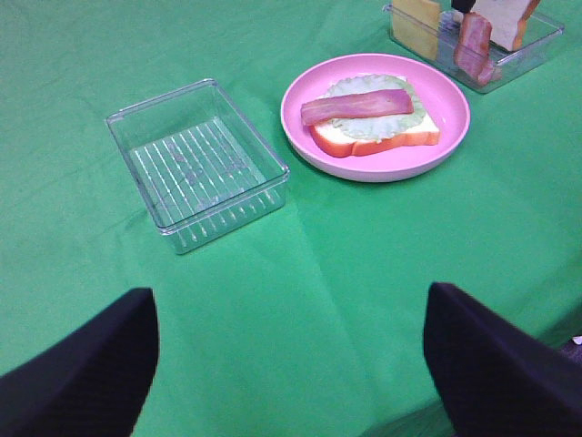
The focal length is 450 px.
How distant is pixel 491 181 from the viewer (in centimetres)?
46.9

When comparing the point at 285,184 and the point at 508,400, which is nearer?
the point at 508,400

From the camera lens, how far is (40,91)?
62.2cm

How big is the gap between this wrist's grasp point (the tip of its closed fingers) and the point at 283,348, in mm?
261

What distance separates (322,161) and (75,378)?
0.397 m

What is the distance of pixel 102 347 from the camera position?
0.288 feet

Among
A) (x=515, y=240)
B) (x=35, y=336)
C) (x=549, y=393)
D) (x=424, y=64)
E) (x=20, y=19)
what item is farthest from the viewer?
(x=20, y=19)

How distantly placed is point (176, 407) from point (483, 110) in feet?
1.505

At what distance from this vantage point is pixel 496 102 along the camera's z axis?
0.551 metres

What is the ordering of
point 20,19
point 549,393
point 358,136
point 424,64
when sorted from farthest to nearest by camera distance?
1. point 20,19
2. point 424,64
3. point 358,136
4. point 549,393

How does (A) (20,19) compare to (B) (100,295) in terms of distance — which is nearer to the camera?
(B) (100,295)

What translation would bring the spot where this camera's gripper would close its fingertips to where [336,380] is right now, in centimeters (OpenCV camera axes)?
(3.6, 10.8, 22.7)

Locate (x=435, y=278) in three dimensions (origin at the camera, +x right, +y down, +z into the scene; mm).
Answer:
(129, 70, 399)

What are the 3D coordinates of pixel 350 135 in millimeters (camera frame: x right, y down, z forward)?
(68, -70, 492)

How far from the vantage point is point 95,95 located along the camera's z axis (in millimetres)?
609

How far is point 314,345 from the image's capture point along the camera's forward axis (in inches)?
14.40

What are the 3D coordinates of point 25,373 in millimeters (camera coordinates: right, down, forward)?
(-45, 30, 78)

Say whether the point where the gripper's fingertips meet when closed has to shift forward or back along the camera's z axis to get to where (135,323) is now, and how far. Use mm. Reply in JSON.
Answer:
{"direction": "back", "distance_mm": 18}

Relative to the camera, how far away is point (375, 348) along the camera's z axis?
36.2 cm

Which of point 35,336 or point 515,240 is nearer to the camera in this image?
point 35,336

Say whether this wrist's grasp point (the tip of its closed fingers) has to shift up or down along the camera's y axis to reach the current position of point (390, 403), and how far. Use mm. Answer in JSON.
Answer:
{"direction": "down", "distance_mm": 120}

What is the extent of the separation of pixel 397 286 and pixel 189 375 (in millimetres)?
189

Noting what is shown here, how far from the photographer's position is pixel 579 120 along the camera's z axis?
0.521 metres

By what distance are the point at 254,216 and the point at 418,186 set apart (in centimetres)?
17.5

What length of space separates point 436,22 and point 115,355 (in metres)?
0.580

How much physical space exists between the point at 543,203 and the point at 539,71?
230 mm

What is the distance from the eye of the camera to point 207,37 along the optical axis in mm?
690
